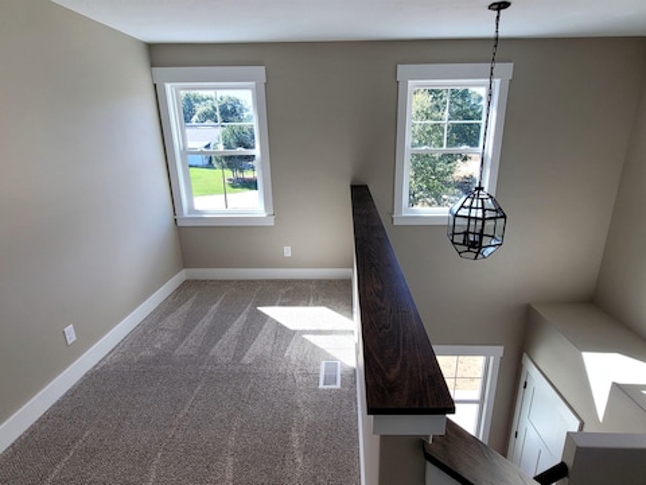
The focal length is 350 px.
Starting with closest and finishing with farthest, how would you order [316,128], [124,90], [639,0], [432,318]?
[639,0] < [124,90] < [316,128] < [432,318]

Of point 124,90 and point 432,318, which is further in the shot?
point 432,318

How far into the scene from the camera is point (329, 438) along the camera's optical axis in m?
1.82

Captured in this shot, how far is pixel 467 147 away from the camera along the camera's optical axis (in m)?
3.35

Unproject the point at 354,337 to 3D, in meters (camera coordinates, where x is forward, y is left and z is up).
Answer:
(2.59, -0.24, -0.71)

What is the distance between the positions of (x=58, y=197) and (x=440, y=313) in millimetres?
3551

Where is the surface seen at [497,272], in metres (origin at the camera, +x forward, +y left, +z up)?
(3.70, -1.88, -0.33)

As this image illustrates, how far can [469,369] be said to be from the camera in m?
4.20

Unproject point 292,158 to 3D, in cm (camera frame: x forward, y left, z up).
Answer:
(339, 29, 81)

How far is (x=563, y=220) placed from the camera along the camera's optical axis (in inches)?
135

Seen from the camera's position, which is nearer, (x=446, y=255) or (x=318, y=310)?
(x=318, y=310)

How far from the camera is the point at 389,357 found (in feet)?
3.06

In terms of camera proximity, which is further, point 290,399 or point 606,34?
point 606,34

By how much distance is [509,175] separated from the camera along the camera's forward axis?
333 centimetres

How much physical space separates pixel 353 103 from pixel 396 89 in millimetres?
405

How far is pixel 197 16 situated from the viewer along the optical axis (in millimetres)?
2357

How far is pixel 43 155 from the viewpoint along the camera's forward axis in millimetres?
2015

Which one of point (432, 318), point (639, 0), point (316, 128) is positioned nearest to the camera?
point (639, 0)

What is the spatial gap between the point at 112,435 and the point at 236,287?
5.96 feet

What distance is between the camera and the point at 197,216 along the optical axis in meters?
3.64

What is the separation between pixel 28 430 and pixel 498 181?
3.91 metres

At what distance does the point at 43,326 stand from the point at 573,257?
14.7 feet

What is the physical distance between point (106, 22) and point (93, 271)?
172cm
